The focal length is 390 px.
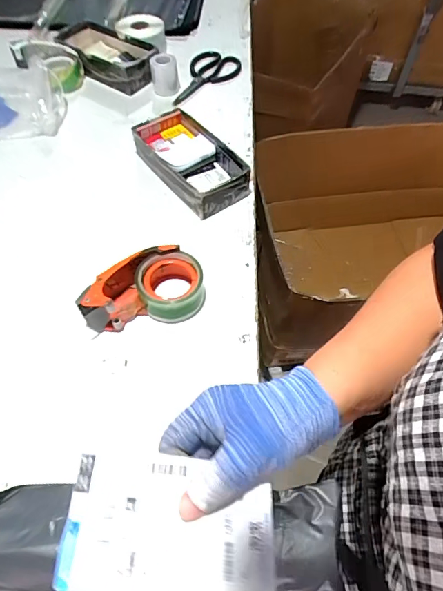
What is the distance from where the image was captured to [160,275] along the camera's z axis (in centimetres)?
56.5

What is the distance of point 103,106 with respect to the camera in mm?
805

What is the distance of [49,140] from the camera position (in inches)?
29.06

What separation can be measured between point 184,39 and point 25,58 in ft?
1.149

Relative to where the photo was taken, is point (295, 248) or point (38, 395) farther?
point (295, 248)

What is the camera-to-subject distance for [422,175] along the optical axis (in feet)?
4.207

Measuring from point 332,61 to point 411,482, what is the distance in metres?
2.091

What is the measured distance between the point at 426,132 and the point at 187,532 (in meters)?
1.266

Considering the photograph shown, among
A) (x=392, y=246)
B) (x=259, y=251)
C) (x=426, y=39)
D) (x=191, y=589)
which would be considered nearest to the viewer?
(x=191, y=589)

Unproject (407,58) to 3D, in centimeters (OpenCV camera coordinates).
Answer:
(91.9, -117.1, 195.1)

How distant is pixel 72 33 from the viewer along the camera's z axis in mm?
889

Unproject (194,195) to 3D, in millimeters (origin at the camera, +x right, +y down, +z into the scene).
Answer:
(-42, -154, 607)

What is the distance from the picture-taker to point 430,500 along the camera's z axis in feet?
0.694

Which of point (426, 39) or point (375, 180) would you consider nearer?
point (375, 180)

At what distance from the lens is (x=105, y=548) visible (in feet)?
0.765

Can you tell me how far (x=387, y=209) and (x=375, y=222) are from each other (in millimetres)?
60

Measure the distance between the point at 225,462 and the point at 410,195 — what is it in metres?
1.342

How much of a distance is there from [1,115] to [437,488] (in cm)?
91.4

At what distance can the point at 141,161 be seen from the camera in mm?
707

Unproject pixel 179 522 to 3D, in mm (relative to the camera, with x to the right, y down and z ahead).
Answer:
(-26, 144, 250)

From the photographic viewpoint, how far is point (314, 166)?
1.215 metres

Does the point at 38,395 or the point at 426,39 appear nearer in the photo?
the point at 38,395

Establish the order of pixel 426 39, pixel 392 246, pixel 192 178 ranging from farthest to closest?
pixel 426 39
pixel 392 246
pixel 192 178
